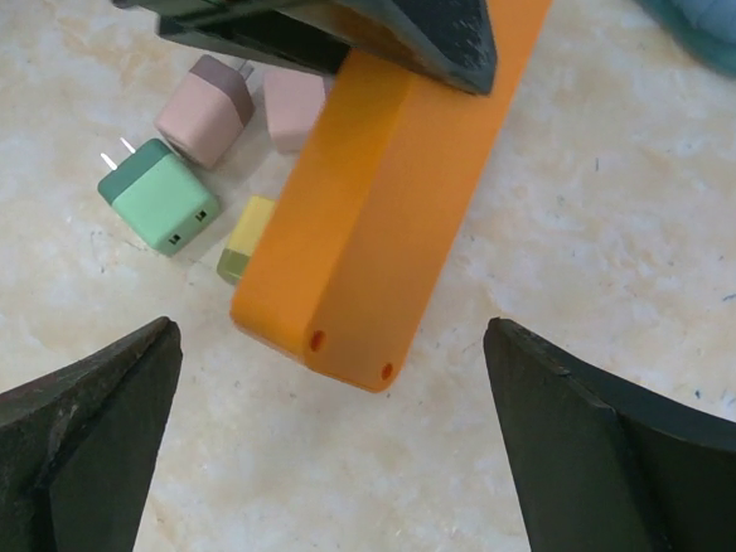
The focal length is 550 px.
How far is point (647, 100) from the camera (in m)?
0.316
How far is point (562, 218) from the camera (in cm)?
29.9
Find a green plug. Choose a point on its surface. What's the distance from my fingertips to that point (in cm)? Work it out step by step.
Where the fingertips would meet: pixel (336, 328), depth ≈ 14.9 cm
Green plug: pixel (151, 189), depth ≈ 27.0 cm
Ahead = object depth - fingertip depth = 27.0 - 14.9 = 12.1 cm
Right of the fingertips ≈ -9.5 cm
Down from the fingertips ≈ -5.2 cm
Total distance = √(ahead² + right² + down²) = √(12.1² + (-9.5)² + (-5.2)²) = 16.2 cm
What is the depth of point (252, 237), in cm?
26.6
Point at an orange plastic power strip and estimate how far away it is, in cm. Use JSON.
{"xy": [348, 258], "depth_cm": 13.7}
